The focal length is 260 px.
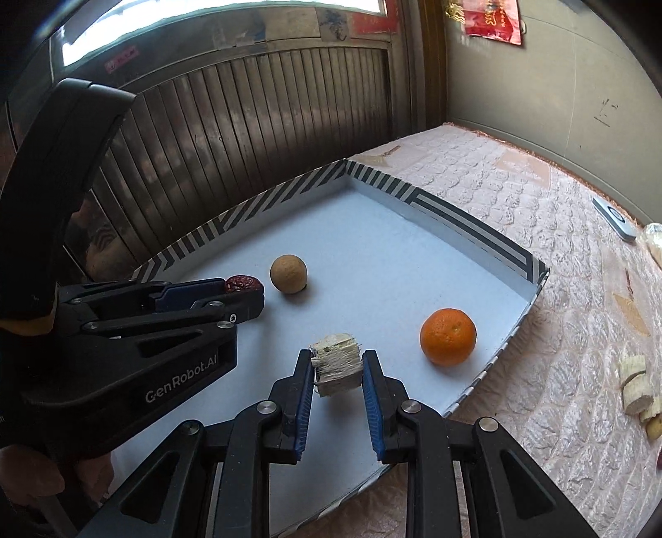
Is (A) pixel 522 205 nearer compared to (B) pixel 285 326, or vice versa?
(B) pixel 285 326

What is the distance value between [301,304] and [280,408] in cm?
10.3

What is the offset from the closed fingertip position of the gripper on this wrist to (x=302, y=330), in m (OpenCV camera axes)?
(-0.021, -0.013, 0.034)

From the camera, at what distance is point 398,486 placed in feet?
0.32

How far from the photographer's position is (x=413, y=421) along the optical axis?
70mm

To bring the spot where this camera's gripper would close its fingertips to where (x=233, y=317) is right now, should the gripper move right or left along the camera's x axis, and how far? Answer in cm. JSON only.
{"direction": "left", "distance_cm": 5.3}

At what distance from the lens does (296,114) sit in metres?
0.36

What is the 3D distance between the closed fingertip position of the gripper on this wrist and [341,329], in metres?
0.03

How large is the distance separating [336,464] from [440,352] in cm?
7.9

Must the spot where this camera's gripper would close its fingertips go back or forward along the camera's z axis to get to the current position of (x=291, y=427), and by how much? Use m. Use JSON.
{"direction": "back", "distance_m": 0.057}

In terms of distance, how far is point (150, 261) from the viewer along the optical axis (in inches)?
7.21

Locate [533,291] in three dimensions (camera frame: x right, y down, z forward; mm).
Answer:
(144, -2, 141)

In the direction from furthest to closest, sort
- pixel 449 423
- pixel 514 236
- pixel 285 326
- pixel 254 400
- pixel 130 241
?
pixel 130 241
pixel 514 236
pixel 285 326
pixel 254 400
pixel 449 423

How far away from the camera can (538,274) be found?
0.13 m

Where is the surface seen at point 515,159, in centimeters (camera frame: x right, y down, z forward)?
(32.8, -24.3, 32.2)

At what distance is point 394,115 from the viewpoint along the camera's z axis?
0.51m

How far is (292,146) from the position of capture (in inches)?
15.49

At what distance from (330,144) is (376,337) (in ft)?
1.45

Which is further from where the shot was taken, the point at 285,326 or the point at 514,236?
the point at 514,236

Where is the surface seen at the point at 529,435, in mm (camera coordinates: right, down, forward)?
(114, 82, 97)

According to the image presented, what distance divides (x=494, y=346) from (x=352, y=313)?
96 millimetres

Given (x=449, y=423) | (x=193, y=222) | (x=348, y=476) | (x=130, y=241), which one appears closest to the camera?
(x=449, y=423)

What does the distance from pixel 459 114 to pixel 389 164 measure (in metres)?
0.52

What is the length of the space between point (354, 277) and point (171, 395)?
146 mm

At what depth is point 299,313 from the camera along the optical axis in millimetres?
172

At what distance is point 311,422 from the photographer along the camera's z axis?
0.410ft
